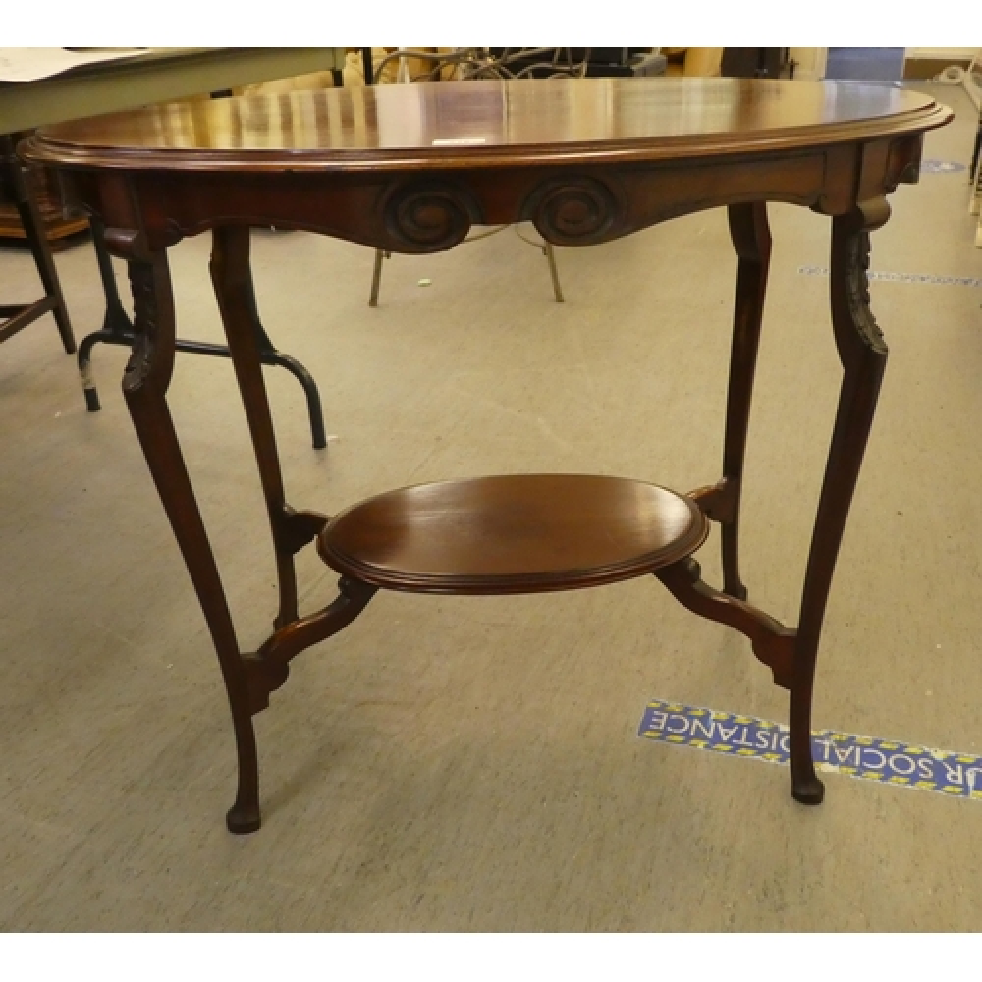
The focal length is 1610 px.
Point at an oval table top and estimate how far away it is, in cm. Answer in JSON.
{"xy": [493, 126], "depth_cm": 154.0}
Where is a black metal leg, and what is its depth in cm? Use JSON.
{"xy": [201, 348], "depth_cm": 273.4}
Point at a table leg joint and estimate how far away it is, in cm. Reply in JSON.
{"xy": [735, 617], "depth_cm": 176.5}
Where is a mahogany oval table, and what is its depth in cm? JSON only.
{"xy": [431, 205], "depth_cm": 143.9}
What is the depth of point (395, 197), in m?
1.436
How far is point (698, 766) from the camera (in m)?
1.810
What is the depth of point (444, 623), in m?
2.112
